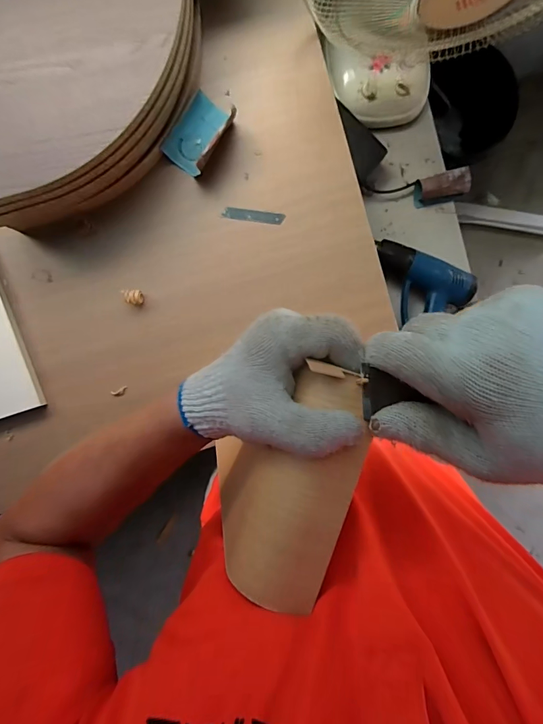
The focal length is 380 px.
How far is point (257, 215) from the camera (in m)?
0.622
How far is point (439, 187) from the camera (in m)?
0.802
